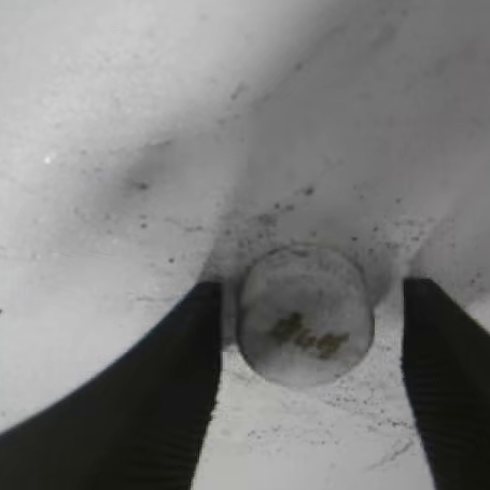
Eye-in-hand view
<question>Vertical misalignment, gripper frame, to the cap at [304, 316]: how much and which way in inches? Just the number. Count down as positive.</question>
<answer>-0.5</answer>
